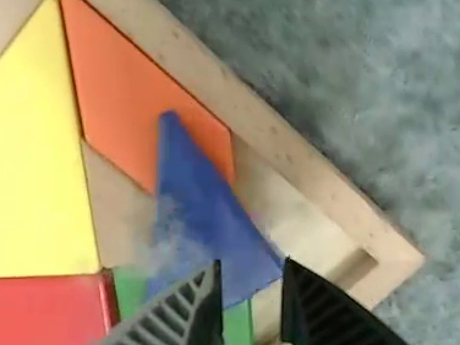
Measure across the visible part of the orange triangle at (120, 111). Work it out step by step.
Real size ≈ 2.5 cm
Edge pixels: (90, 146), (159, 68)
Size in pixels = √((159 − 90)² + (146 − 68)²) = 104 px
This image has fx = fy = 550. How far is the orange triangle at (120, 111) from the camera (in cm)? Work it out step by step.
Distance from the camera = focal length × real size ÷ size in pixels = 550 × 2.5 ÷ 104 = 13.2 cm
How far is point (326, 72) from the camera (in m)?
0.128
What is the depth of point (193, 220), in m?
0.136
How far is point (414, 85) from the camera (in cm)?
12.9
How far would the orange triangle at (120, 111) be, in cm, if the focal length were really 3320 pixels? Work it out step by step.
Distance from the camera = focal length × real size ÷ size in pixels = 3320 × 2.5 ÷ 104 = 79.8 cm
